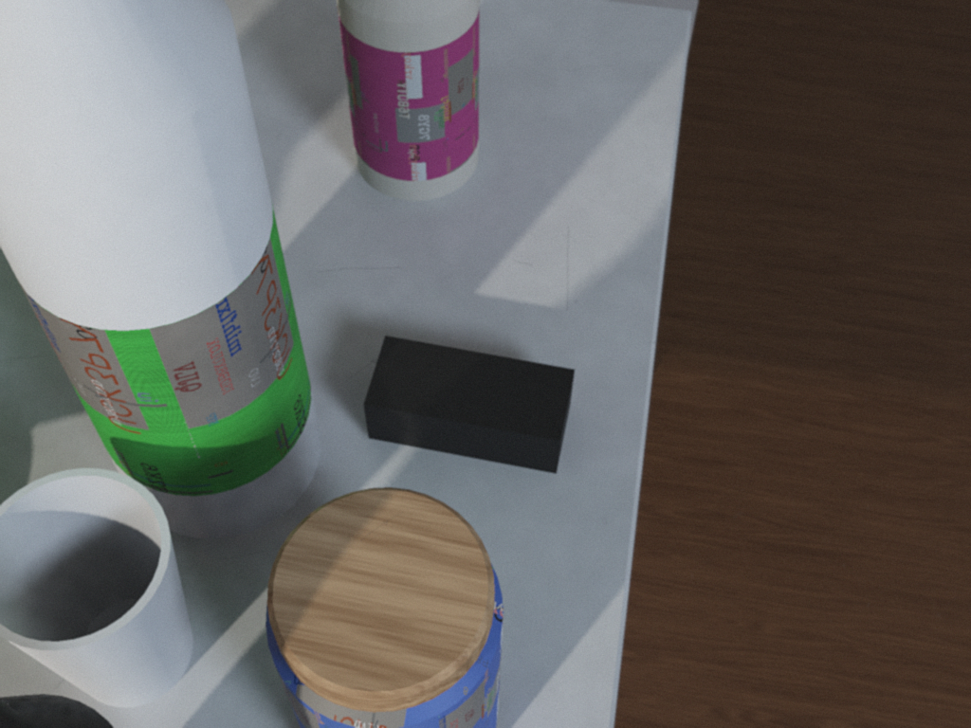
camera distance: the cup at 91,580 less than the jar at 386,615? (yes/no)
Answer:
No
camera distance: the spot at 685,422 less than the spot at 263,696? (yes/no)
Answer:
No
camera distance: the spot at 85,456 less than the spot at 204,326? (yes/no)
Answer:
No
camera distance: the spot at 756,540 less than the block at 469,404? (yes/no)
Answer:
No
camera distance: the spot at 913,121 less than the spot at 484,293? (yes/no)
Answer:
No
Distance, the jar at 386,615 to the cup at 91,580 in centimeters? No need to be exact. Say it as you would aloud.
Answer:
Seventeen centimetres
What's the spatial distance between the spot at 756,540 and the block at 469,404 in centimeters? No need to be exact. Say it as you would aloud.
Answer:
Eighty-six centimetres
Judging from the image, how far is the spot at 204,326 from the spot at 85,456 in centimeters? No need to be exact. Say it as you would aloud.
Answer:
Seventeen centimetres
